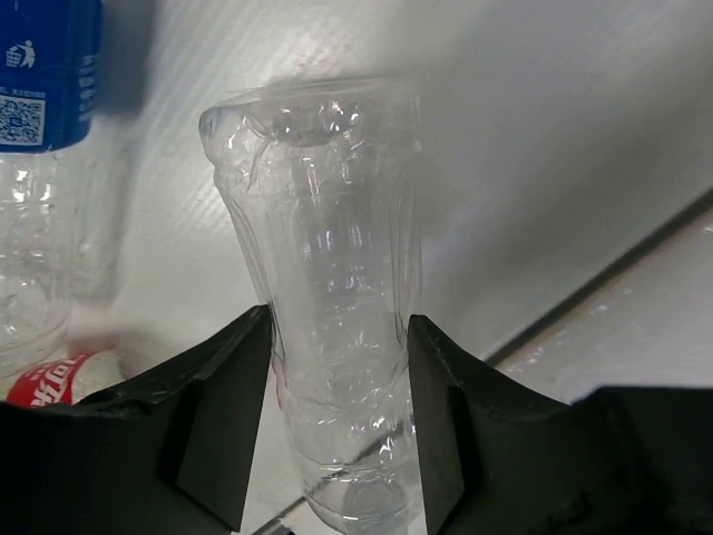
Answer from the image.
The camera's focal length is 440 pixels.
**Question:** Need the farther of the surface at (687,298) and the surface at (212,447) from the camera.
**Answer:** surface at (687,298)

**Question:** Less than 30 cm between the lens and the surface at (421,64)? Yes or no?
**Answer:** yes

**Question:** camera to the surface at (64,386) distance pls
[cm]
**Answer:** 19.0

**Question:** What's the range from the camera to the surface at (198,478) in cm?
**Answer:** 7.9

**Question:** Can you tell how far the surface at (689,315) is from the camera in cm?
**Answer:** 18.6

